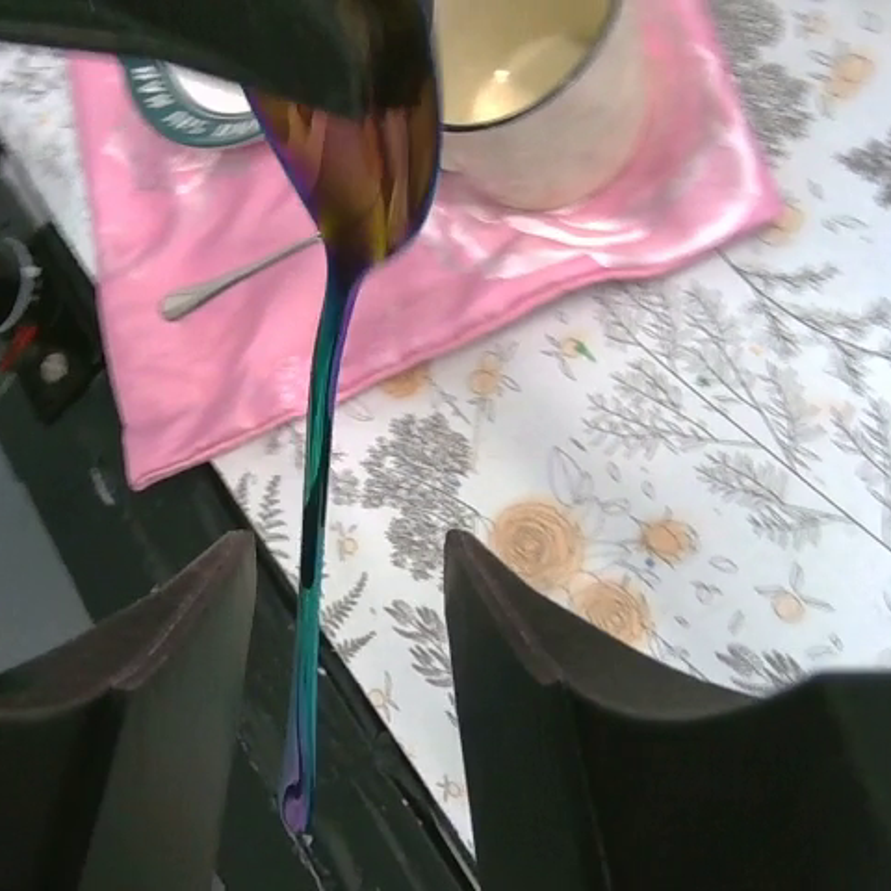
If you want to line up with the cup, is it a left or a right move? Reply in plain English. In the photo, the cup is found to the right of the gripper.
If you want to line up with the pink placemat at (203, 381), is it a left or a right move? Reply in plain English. In the photo, the pink placemat is found to the left of the gripper.
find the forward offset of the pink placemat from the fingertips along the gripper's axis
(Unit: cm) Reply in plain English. For the fingertips to be even with the pink placemat, the arm must advance 21.1 centimeters.
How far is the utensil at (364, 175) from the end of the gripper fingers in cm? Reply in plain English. The Euclidean distance from the gripper fingertips to the utensil at (364, 175) is 8.0 centimeters.
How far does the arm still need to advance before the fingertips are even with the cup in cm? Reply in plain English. The approach depth from the fingertips to the cup is about 17.5 centimeters.
